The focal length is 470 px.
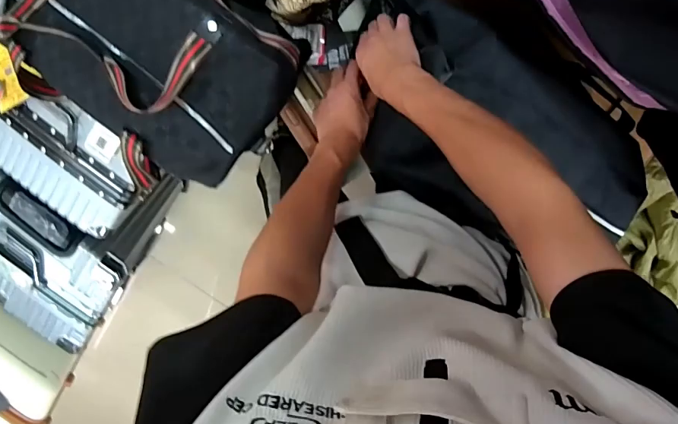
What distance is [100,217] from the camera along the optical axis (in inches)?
30.42

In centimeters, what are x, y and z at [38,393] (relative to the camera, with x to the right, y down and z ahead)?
(-69.7, 43.2, 87.1)

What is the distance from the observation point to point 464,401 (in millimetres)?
235

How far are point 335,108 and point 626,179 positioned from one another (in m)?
0.481

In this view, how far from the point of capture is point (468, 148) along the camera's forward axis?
1.288 ft

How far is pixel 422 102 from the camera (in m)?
0.453

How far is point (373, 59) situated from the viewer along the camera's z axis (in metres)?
0.539

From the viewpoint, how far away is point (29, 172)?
28.82 inches

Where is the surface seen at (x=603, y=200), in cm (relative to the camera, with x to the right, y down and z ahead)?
(42.2, -1.7, 65.9)

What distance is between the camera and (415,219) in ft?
1.815

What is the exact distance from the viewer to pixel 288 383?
278 millimetres

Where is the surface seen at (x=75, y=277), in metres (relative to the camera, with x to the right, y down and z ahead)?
(-0.512, 0.131, 0.801)

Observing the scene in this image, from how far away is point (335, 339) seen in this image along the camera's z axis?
0.312 metres
